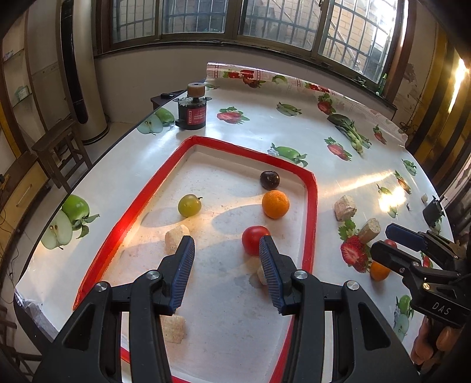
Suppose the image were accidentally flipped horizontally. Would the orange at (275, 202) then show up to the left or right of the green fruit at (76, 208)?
left
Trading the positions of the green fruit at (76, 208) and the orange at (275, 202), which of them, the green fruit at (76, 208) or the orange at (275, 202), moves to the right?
the green fruit
